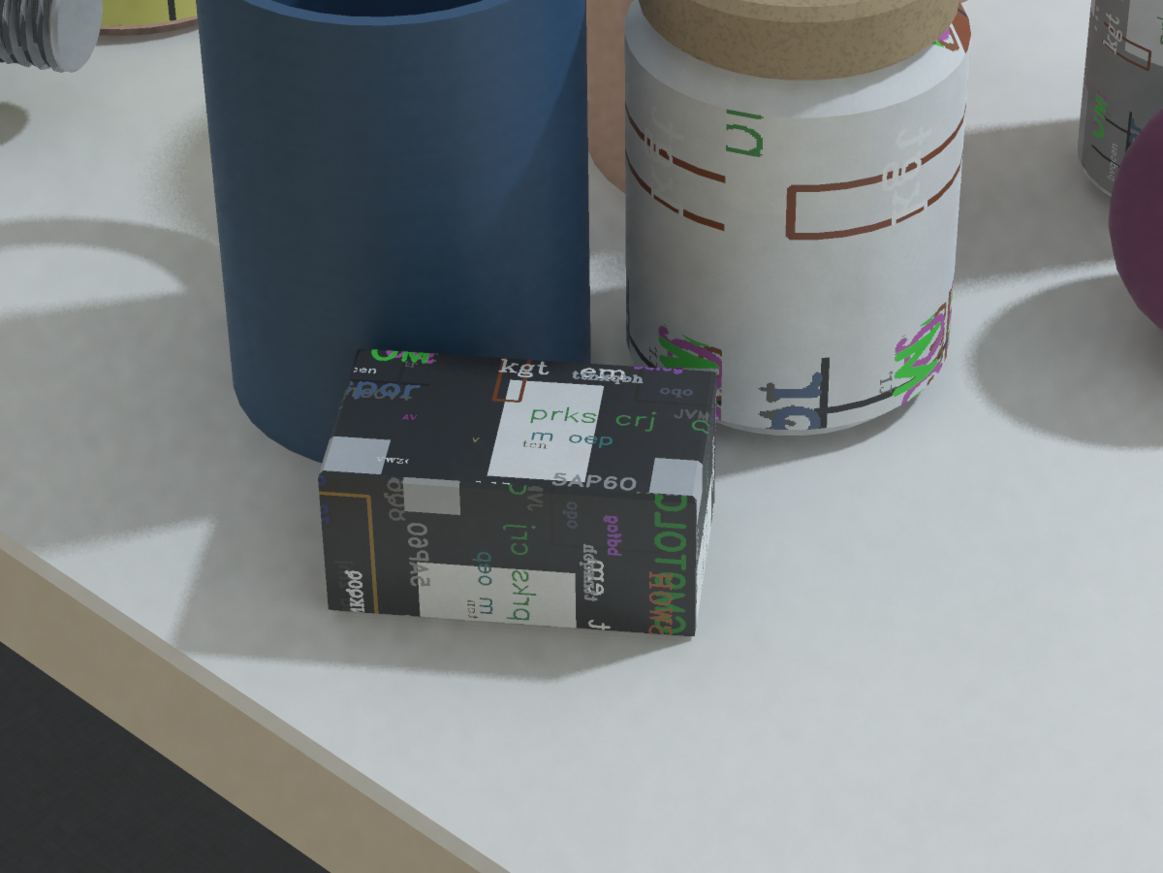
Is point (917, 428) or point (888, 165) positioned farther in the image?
point (917, 428)

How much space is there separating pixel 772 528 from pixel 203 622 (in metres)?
0.108

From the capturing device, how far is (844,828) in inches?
21.13

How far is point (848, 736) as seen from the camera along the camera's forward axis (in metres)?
0.555

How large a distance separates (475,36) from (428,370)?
64mm

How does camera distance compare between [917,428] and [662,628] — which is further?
[917,428]

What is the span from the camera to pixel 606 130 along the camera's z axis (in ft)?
2.261

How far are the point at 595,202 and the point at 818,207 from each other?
11.4 cm

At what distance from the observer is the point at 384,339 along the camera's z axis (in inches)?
23.45

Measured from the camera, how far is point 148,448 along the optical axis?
0.622 meters

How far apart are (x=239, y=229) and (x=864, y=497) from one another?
0.128 m

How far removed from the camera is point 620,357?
0.644m

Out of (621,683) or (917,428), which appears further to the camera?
(917,428)

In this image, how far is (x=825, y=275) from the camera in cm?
59.3

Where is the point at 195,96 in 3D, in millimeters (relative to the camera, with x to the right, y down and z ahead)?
(-88, -77, 726)

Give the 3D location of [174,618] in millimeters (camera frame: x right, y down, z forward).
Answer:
(-74, 33, 582)

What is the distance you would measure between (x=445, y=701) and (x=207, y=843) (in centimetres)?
100.7

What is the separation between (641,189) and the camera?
604mm

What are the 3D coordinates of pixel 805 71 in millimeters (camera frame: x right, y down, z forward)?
(40, -65, 569)

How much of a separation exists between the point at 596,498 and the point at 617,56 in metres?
0.147

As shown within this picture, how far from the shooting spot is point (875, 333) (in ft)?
1.985
